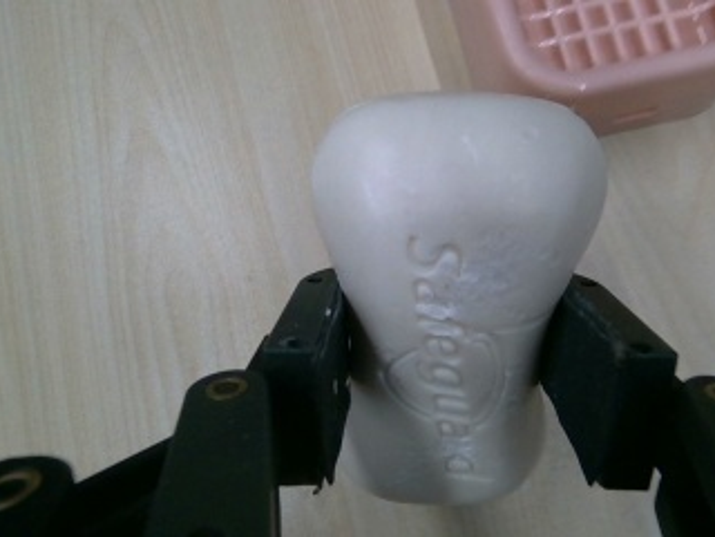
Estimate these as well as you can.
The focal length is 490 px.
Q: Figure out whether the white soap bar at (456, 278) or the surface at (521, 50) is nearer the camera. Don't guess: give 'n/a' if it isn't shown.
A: white soap bar at (456, 278)
